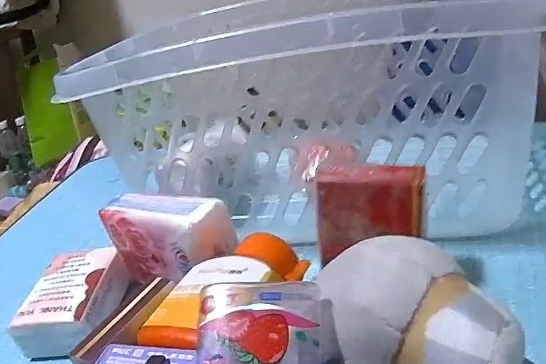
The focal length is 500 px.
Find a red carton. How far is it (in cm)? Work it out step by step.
Location: (362, 203)
Edge pixels: (316, 215), (422, 212)
Apparent size = √((422 - 316)² + (215 - 212)²) = 106 px
Physical size ≈ 4.6 cm
Depth = focal length · physical size / apparent size = 500 · 4.6 / 106 = 21.7 cm
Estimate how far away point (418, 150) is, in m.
0.233
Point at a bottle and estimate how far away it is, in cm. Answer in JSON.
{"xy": [258, 334], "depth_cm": 13.0}
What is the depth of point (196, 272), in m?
0.219
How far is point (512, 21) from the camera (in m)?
0.172
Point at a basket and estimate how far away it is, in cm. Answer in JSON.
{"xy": [408, 69], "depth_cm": 20.5}
